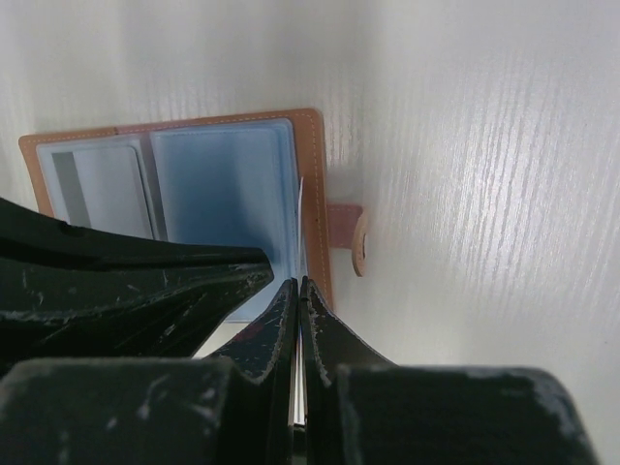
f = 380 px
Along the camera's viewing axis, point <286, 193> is 17 cm out.
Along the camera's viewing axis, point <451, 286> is 17 cm out.
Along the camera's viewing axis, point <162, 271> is 13 cm out.
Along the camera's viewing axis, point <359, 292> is 18 cm out.
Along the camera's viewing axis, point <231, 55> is 16 cm out.
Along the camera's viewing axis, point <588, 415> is 18 cm out.
